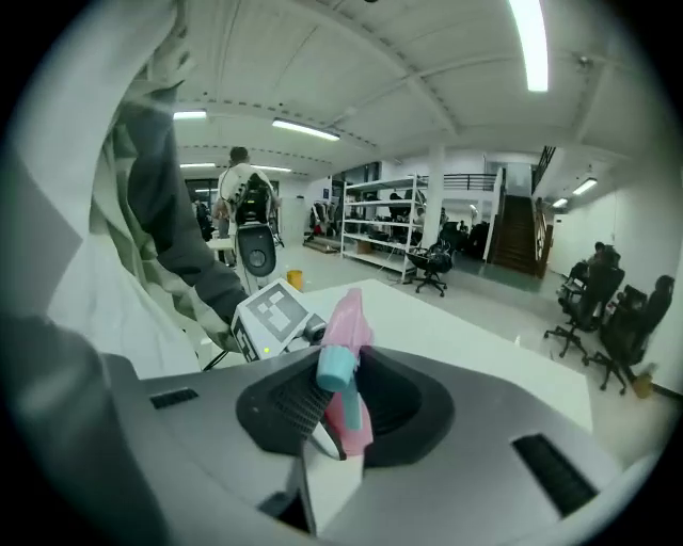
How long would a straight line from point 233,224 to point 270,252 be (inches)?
16.1
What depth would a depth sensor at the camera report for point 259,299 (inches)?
6.1
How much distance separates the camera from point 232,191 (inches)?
42.4
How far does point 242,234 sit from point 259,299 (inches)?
49.7
